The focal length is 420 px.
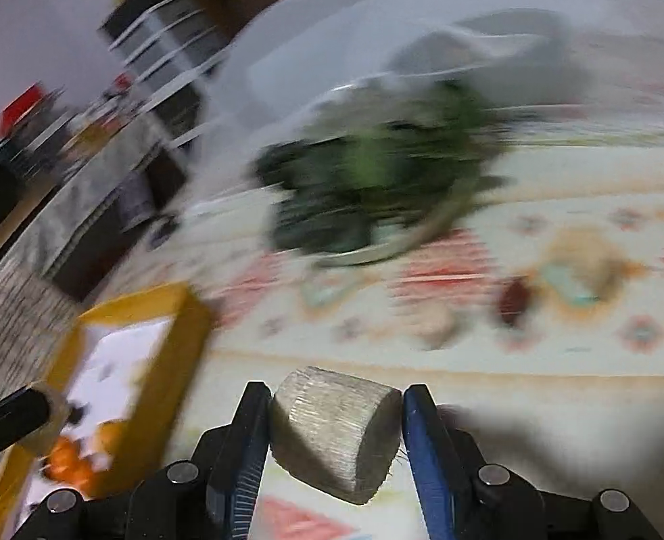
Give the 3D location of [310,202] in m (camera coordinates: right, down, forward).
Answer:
(-0.016, -0.050, 0.304)

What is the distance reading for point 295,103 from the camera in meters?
0.509

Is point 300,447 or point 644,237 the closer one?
point 300,447

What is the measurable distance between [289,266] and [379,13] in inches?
12.01

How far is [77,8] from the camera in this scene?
4.748 feet

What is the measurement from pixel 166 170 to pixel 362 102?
4.392 ft

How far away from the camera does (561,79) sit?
277 millimetres

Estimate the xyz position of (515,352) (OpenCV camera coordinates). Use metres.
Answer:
(0.096, 0.042, 0.200)

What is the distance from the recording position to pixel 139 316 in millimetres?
408

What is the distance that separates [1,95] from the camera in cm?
135.6

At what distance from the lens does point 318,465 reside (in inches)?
4.05

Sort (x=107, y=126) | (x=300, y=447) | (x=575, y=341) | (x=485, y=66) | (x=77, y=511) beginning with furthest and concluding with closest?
(x=107, y=126)
(x=485, y=66)
(x=575, y=341)
(x=300, y=447)
(x=77, y=511)

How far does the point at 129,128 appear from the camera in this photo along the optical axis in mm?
1456

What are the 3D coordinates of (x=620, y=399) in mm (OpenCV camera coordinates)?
(134, 58, 151)

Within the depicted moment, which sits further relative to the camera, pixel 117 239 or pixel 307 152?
pixel 117 239

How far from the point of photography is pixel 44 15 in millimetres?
1467

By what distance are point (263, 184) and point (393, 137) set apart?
144 mm

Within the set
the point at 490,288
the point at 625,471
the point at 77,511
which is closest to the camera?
the point at 77,511

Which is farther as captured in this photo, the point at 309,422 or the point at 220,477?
the point at 309,422

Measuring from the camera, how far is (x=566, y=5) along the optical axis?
263 mm

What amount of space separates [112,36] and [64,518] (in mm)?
1741

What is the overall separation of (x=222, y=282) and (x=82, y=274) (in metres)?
1.380

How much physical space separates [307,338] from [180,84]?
1378mm
